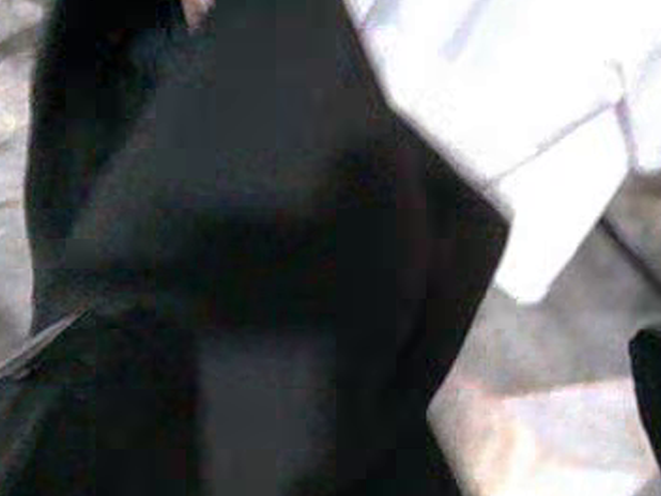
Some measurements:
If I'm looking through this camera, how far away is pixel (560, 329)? 104.6cm
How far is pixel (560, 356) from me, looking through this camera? 102.3cm
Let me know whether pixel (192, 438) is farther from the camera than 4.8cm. yes
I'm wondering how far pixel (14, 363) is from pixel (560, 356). 101.6cm
